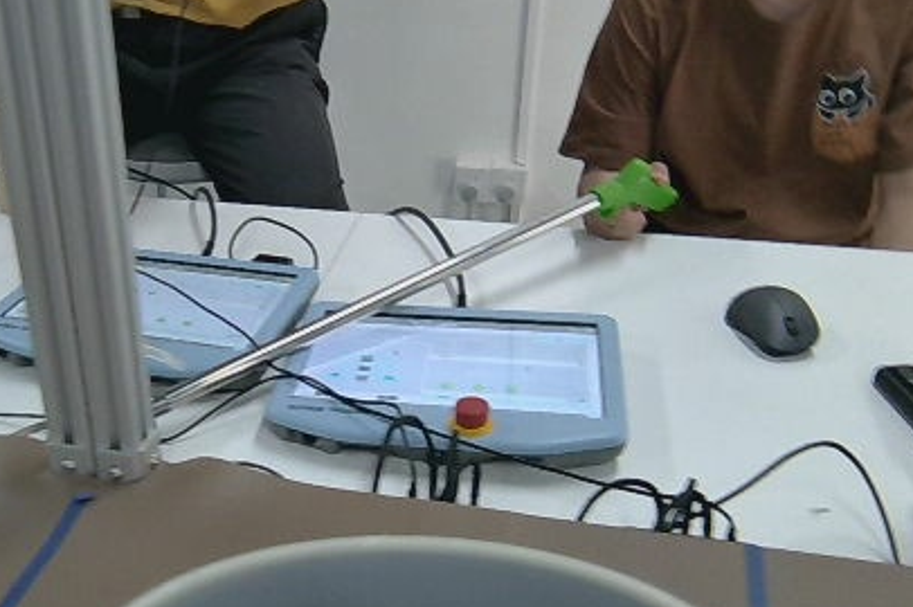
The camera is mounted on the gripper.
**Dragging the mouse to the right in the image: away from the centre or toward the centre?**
away from the centre

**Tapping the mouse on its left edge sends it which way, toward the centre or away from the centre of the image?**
away from the centre

